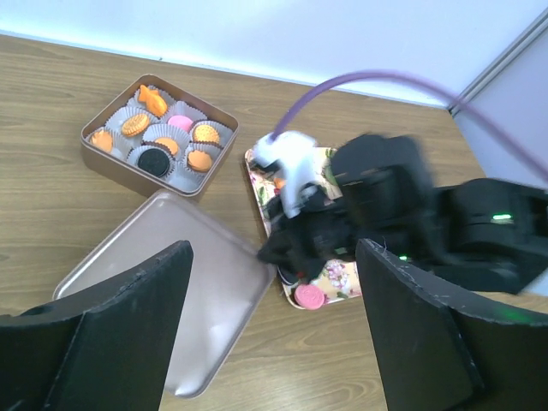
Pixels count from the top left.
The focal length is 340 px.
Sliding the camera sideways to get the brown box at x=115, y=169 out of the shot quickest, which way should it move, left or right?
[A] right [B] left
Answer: A
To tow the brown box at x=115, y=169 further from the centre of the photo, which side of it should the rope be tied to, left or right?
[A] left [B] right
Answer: A
